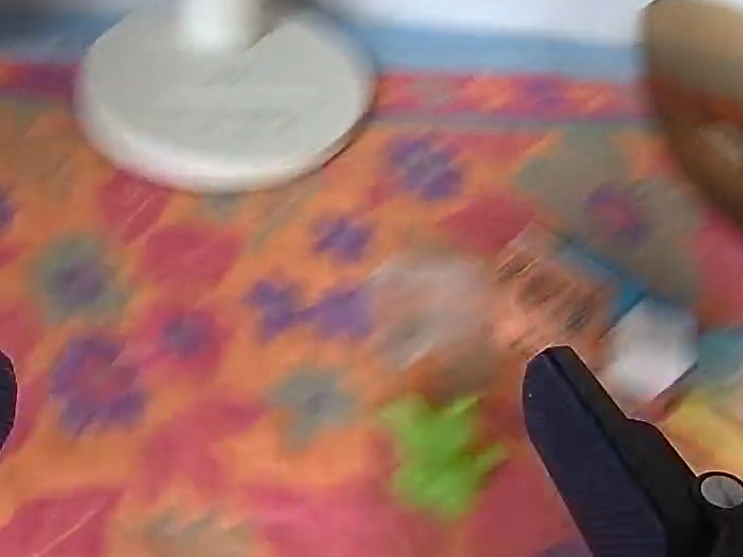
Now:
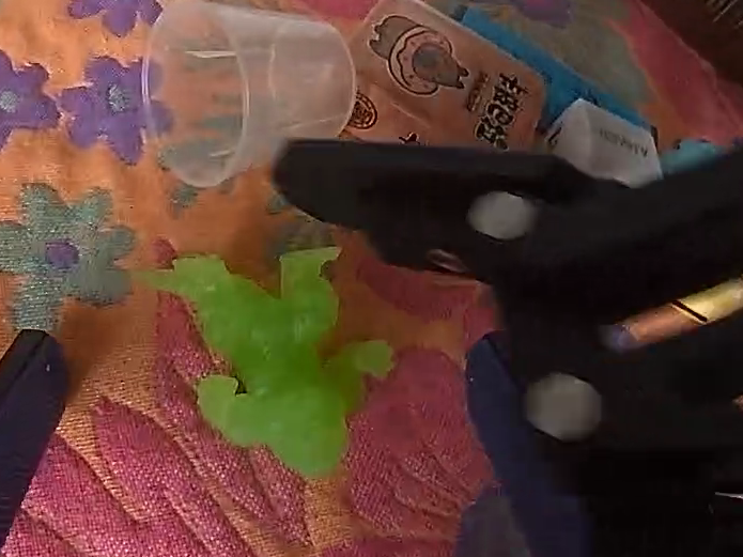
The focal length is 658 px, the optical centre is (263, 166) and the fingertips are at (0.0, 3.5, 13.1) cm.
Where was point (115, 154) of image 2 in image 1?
[346, 344]
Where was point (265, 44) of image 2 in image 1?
[441, 282]
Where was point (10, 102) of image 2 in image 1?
[280, 308]
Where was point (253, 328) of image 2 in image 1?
[422, 442]
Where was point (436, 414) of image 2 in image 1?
[535, 490]
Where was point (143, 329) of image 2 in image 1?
[363, 442]
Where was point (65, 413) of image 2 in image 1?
[315, 487]
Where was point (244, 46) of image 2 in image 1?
[429, 284]
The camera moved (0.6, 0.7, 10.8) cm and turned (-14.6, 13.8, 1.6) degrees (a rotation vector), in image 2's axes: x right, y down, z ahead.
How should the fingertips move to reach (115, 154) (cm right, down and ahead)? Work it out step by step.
Match in image 1: (346, 344)
Lens distortion: too large to triangulate
Depth ≈ 15.1 cm
Right of the camera = (x − centre x) × depth / focal length = (115 − 263) × 15.1 / 658 = -3.4 cm
Down from the camera = (y − centre y) × depth / focal length = (154 − 166) × 15.1 / 658 = -0.3 cm
From the fingertips = (right, down, depth) − fingertips = (-3.4, -0.3, 15.1) − (0.0, 3.5, 13.1) = (-3.4, -3.8, 2.0) cm
Would closing now pinch that exact spot? no
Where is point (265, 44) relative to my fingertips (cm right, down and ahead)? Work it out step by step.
Match in image 1: (441, 282)
Lens distortion: too large to triangulate
Depth ≈ 13.9 cm
Right of the camera = (x − centre x) × depth / focal length = (265 − 263) × 13.9 / 658 = 0.0 cm
Down from the camera = (y − centre y) × depth / focal length = (44 − 166) × 13.9 / 658 = -2.6 cm
From the fingertips = (right, down, depth) − fingertips = (0.0, -2.6, 13.9) − (0.0, 3.5, 13.1) = (0.0, -6.1, 0.8) cm
Would closing now pinch that exact spot? no
